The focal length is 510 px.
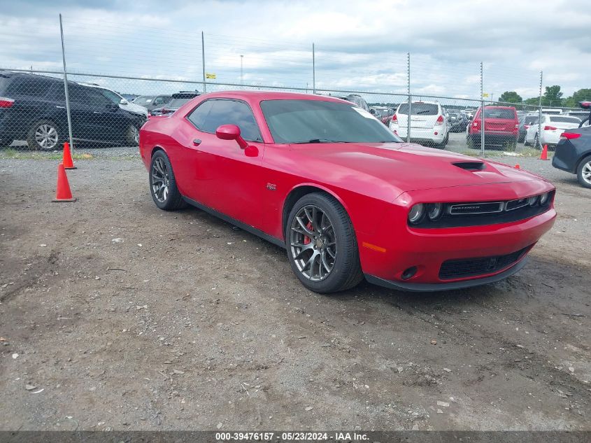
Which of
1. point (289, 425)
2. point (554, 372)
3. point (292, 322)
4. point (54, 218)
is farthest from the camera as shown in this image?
point (54, 218)

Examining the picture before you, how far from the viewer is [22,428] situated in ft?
7.15

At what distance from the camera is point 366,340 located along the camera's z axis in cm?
308

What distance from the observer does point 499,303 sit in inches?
146

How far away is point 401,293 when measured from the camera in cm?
382

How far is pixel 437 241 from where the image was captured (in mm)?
3121

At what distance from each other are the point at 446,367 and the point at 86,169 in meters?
7.98

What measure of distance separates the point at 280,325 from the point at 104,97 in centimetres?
1036

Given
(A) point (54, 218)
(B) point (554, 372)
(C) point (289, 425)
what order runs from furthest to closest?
(A) point (54, 218), (B) point (554, 372), (C) point (289, 425)

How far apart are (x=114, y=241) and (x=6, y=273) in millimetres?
1048

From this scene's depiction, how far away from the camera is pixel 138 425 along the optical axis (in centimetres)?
223

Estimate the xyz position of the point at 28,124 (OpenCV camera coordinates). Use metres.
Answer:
(-5.60, -2.02, 10.77)

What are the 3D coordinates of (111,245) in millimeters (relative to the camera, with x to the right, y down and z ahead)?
(-1670, 222, 4664)

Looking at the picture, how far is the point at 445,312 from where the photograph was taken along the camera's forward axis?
352cm

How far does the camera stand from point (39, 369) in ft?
8.62

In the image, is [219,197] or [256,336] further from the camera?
[219,197]

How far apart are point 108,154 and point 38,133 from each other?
1.47 meters

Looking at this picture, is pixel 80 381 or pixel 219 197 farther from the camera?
pixel 219 197

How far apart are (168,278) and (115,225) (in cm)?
171

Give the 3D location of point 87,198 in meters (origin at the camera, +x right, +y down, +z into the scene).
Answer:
(-2.68, -0.30, 6.61)

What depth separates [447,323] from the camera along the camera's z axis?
11.0ft

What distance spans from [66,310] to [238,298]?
3.67 feet

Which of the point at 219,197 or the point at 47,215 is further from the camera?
the point at 47,215
